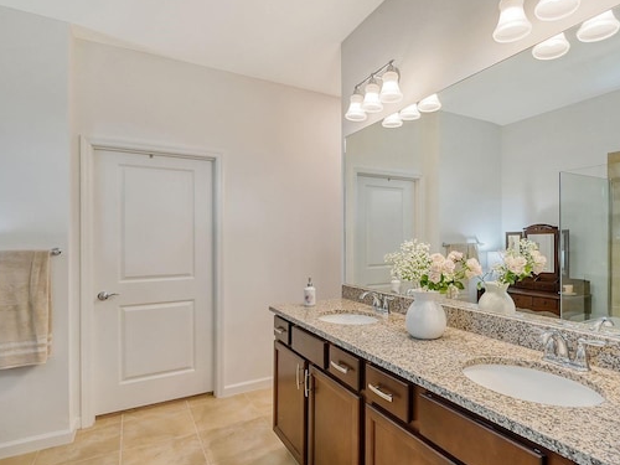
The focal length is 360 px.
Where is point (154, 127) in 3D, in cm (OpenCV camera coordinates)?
(-115, -79, 284)

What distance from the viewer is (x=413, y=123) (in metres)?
2.06

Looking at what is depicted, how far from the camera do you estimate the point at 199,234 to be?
9.95 ft

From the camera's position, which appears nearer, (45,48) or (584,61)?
(584,61)

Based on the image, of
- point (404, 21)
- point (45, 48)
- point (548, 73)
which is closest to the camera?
point (548, 73)

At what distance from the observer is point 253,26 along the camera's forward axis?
2.45 meters

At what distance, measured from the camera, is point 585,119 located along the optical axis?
4.00 feet

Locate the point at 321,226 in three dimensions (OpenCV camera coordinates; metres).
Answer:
(0.13, -0.06, 3.39)

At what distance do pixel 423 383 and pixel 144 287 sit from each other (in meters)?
2.42

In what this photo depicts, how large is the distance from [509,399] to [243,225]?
2.51 meters

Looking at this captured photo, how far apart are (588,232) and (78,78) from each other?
3131 millimetres

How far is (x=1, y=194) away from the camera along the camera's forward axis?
7.66ft

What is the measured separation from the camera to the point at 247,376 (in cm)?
313

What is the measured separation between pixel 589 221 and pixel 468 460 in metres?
0.93

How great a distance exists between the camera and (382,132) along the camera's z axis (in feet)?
7.64

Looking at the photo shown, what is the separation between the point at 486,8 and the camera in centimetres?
155

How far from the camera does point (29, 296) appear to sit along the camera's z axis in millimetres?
2309

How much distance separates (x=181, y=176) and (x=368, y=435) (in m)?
2.39

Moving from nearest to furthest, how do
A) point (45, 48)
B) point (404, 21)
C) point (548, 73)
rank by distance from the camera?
point (548, 73)
point (404, 21)
point (45, 48)

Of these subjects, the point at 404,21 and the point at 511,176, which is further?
the point at 404,21

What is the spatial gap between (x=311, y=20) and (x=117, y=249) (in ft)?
6.94

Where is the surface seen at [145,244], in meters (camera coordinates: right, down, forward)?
(-1.23, 0.10, 2.87)
